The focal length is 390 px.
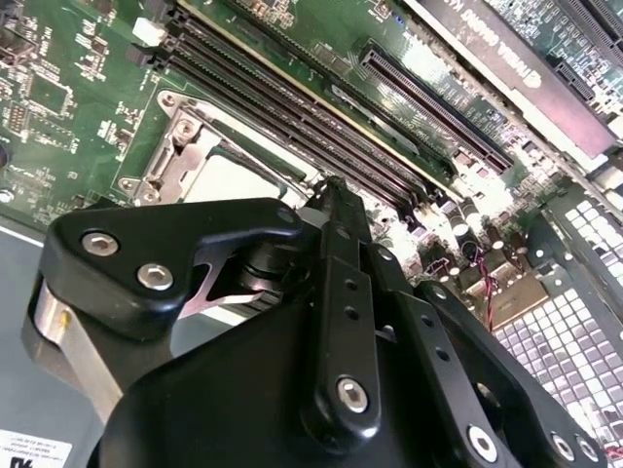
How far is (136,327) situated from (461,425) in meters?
0.061

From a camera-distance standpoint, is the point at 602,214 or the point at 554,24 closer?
the point at 554,24

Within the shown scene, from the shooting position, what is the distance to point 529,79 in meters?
0.098

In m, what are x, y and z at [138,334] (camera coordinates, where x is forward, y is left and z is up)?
(0.073, 0.033, -0.020)

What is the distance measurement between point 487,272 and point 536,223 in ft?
0.142

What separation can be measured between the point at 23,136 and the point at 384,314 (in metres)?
0.193

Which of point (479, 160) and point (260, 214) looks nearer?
point (260, 214)

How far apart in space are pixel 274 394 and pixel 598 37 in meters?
0.182

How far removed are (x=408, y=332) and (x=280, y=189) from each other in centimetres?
12.3

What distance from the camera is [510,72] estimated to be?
0.097m

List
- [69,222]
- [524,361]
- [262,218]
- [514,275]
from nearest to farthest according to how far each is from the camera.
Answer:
[69,222]
[262,218]
[524,361]
[514,275]

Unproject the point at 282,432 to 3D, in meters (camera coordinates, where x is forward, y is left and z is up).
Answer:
(0.061, 0.004, -0.032)

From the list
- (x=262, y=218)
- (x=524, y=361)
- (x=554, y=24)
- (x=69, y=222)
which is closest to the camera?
(x=69, y=222)

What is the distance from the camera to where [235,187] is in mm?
195

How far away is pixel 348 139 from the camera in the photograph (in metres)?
0.185

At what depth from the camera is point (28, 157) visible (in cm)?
19.4

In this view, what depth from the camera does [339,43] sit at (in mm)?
158

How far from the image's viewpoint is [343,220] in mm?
135

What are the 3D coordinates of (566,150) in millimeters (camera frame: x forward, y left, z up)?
(111, -74, 23)

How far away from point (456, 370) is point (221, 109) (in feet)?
0.479

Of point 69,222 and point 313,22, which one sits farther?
point 313,22

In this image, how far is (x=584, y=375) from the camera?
17.6cm

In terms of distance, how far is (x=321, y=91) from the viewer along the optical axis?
0.146m
